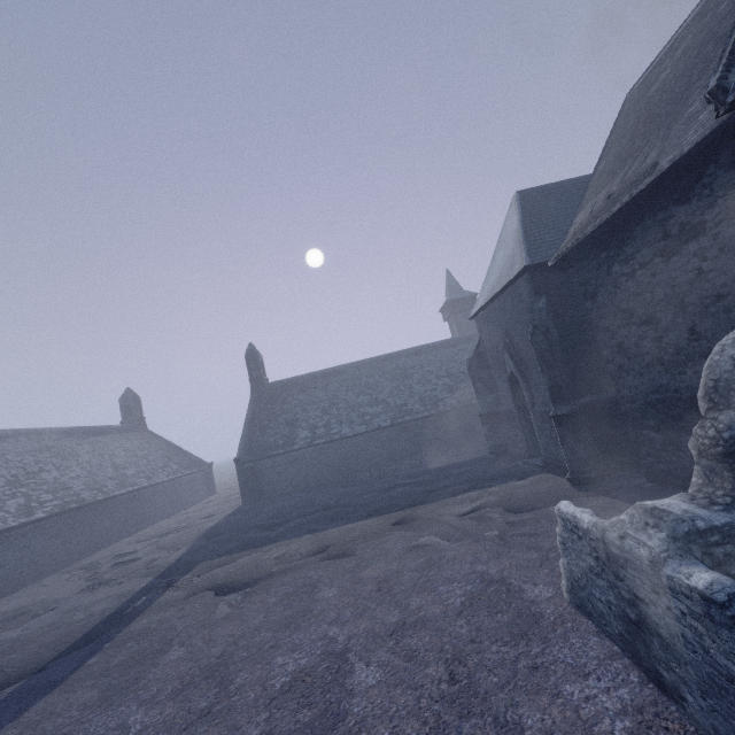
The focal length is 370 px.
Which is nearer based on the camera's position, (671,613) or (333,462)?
(671,613)

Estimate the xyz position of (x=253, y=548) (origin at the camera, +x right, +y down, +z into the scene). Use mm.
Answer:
(-4399, 6964, 14148)

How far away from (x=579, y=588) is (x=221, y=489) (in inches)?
1678

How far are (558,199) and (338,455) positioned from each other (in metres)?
20.5

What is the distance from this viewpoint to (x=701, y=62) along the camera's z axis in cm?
777

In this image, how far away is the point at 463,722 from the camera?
4344 mm

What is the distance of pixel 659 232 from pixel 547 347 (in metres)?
4.64

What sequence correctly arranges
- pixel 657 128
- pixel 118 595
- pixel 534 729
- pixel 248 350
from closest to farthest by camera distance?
1. pixel 534 729
2. pixel 657 128
3. pixel 118 595
4. pixel 248 350

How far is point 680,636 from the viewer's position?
349 centimetres

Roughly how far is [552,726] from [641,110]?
13624mm

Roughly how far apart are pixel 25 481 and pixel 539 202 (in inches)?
1237

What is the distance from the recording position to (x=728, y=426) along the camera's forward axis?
3.97 metres

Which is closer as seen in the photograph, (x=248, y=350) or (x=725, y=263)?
(x=725, y=263)

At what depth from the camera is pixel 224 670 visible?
21.7 feet

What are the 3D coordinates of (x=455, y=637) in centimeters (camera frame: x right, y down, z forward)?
(141, 435, 591)

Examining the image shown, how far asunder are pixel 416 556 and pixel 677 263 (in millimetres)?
9136

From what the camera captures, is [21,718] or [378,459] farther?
[378,459]

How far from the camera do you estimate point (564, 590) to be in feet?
20.3

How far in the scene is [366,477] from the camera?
23281 millimetres

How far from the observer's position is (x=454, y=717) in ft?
14.6

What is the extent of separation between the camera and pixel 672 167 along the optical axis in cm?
759

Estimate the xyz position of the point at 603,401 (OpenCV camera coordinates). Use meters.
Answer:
(8.05, 1.16, 12.54)

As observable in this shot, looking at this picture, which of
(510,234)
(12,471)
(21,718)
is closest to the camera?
(21,718)
